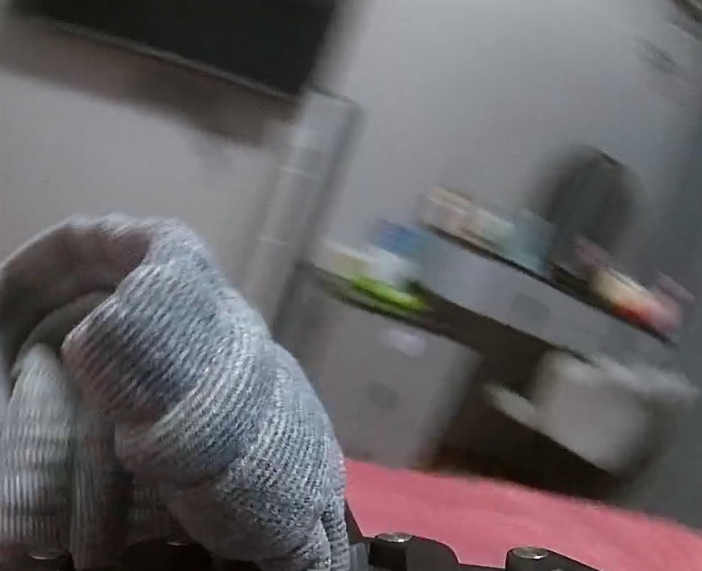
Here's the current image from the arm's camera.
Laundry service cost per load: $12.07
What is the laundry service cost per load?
$12.07 per load
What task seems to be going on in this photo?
A piece of clothing or fabric seems to be being handled, perhaps to fold or move it.
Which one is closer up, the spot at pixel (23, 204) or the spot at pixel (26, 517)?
the spot at pixel (26, 517)
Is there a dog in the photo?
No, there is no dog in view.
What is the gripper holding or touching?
It appears to be holding or touching a grey ribbed knit fabric item.
